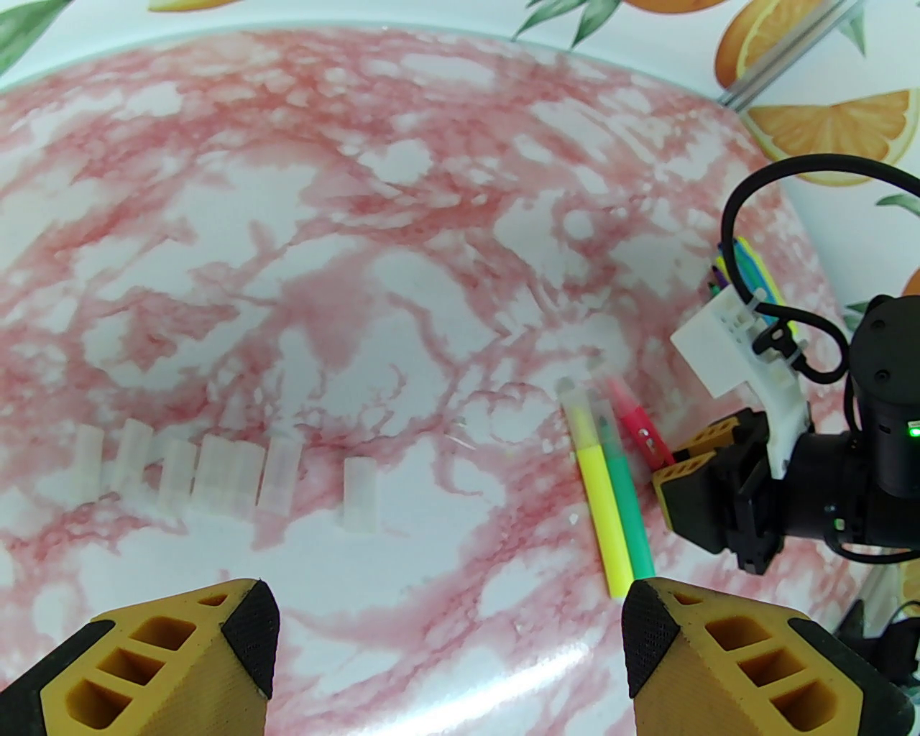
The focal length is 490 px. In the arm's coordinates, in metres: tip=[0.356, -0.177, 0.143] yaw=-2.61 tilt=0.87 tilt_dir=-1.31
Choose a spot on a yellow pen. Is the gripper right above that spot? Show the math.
Yellow pen: at (604, 509)
Spot straight below the gripper: (335, 564)
Gap right in the image: about 0.148 m
Gap up in the image: about 0.025 m
Image right, in the arm's axes = (cos(yaw), sin(yaw)) = (cos(-2.61), sin(-2.61)) = (-0.862, -0.507)
Image up, in the arm's axes = (-sin(yaw), cos(yaw)) = (0.507, -0.862)
Move = gap right * image right + gap up * image up = 0.148 * (-0.862, -0.507) + 0.025 * (0.507, -0.862) = (-0.115, -0.097) m
New position = tip + move = (0.356, -0.177) + (-0.115, -0.097) = (0.241, -0.274) m
Distance to move = sqrt((-0.115)^2 + (-0.097)^2) = 0.150 m
Lined up (within 0.02 m)? 0.150 >= 0.02, so no
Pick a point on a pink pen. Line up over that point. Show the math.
Pink pen: at (636, 423)
Spot straight below the gripper: (335, 564)
Gap right in the image: about 0.181 m
Gap up in the image: about 0.078 m
Image right, in the arm's axes = (cos(yaw), sin(yaw)) = (cos(-2.61), sin(-2.61)) = (-0.862, -0.507)
Image up, in the arm's axes = (-sin(yaw), cos(yaw)) = (0.507, -0.862)
Move = gap right * image right + gap up * image up = 0.181 * (-0.862, -0.507) + 0.078 * (0.507, -0.862) = (-0.116, -0.159) m
New position = tip + move = (0.356, -0.177) + (-0.116, -0.159) = (0.240, -0.336) m
Distance to move = sqrt((-0.116)^2 + (-0.159)^2) = 0.197 m
Lined up to begin with (within 0.02 m)? 0.197 >= 0.02, so no
